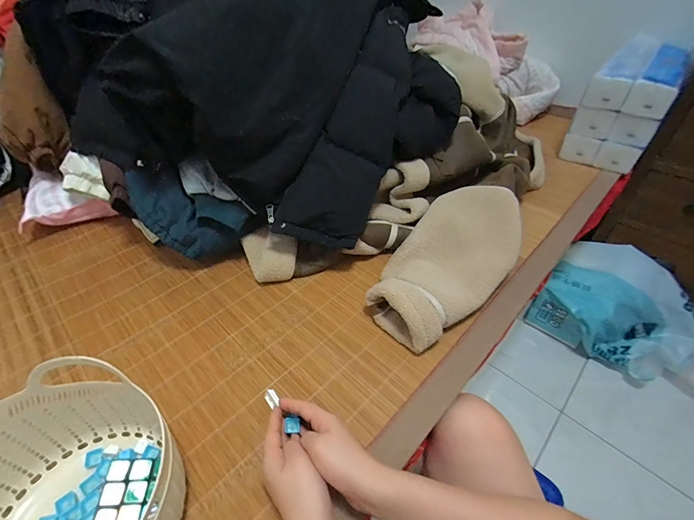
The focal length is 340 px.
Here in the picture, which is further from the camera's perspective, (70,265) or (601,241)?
(601,241)

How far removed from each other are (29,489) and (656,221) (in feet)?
4.890

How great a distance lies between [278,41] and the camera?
556 mm

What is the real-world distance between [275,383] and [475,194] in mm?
508

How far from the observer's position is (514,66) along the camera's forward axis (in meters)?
1.182

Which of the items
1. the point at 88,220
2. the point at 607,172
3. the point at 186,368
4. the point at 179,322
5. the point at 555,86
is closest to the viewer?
the point at 186,368

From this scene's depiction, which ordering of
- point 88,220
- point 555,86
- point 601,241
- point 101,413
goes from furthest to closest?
point 555,86 > point 601,241 > point 88,220 > point 101,413

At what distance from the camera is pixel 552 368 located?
103.4 centimetres

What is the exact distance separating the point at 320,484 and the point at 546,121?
1.348 m

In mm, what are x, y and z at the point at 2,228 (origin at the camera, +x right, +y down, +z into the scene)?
(-789, -71, 771)

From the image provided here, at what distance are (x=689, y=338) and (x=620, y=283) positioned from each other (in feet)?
0.884

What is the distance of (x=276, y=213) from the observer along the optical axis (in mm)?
601

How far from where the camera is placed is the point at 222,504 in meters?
0.386

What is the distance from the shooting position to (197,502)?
387mm

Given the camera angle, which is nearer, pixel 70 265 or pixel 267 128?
pixel 267 128

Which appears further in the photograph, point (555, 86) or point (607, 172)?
point (555, 86)

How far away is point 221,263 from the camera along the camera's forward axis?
0.693 metres

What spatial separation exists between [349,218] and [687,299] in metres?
1.123

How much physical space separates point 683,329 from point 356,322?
1123mm

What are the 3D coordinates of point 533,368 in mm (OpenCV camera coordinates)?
(565, 330, 1023)

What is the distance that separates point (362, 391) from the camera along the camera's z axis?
0.482 meters

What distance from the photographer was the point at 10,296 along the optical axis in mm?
627

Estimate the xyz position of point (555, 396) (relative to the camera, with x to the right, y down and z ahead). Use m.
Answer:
(0.588, 0.386, 0.951)
